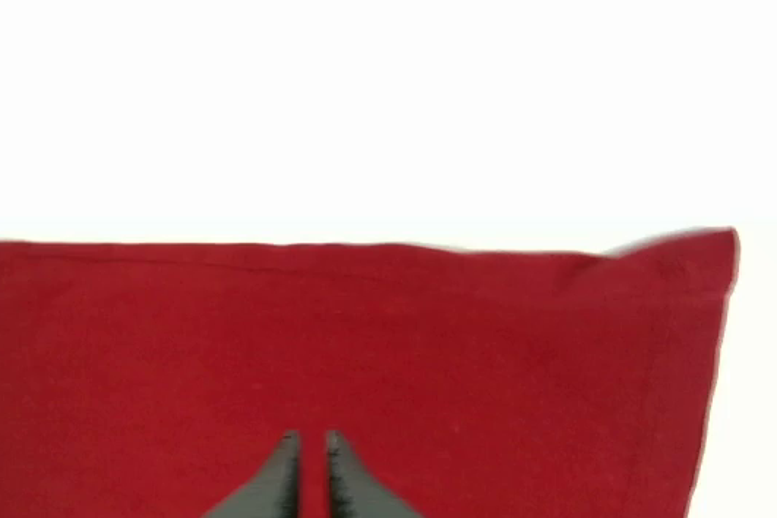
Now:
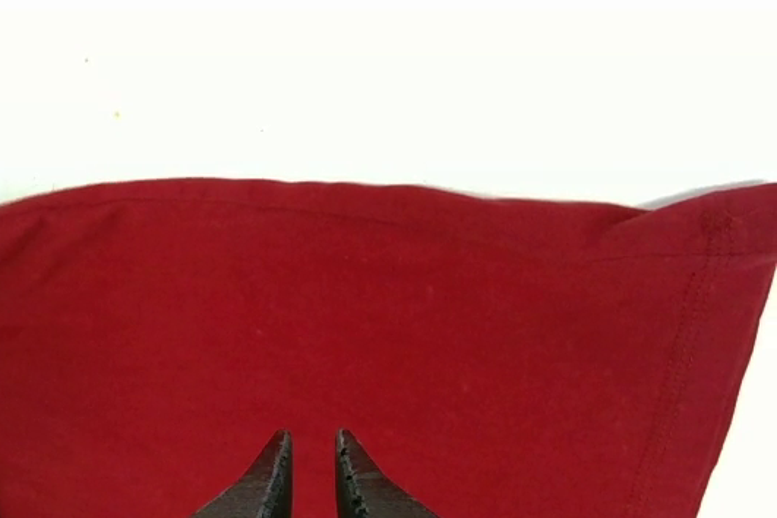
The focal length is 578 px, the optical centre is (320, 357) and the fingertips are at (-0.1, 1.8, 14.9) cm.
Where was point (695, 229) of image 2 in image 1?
[654, 272]
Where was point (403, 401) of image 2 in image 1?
[397, 444]
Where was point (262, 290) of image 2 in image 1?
[259, 346]
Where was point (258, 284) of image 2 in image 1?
[254, 341]
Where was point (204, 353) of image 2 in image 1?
[203, 408]
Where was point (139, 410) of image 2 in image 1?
[141, 467]
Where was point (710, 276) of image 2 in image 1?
[671, 313]
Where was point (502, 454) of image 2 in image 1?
[495, 489]
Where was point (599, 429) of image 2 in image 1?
[584, 460]
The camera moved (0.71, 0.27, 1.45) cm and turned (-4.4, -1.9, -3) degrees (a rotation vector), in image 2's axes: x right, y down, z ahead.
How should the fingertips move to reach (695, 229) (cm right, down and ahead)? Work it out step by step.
Same point in image 1: (654, 272)
Lens distortion: small, but the point shifts too little to triangulate reliably
Estimated depth: about 21.2 cm
Right of the camera: about 14.0 cm
Down from the camera: about -4.8 cm
From the fingertips = (right, down, depth) - fingertips = (14.0, -4.8, 21.2) - (-0.1, 1.8, 14.9) = (14.1, -6.6, 6.3) cm
Would closing now pinch that exact spot? no
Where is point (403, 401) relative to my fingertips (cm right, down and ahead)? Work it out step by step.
Same point in image 1: (397, 444)
Lens distortion: small
Without the rotation = (397, 444) rotated by (4.4, 1.9, 3) degrees = (412, 404)
Parallax in x = 412 - 403 = 9 px, too small to triangulate
Estimated depth: about 27.2 cm
Right of the camera = (x - centre x) * depth / focal length = (403 - 320) * 27.2 / 578 = 3.9 cm
Down from the camera = (y - centre y) * depth / focal length = (401 - 357) * 27.2 / 578 = 2.1 cm
From the fingertips = (right, down, depth) - fingertips = (3.9, 2.1, 27.2) - (-0.1, 1.8, 14.9) = (4.0, 0.3, 12.3) cm
Would closing now pinch that exact spot? no
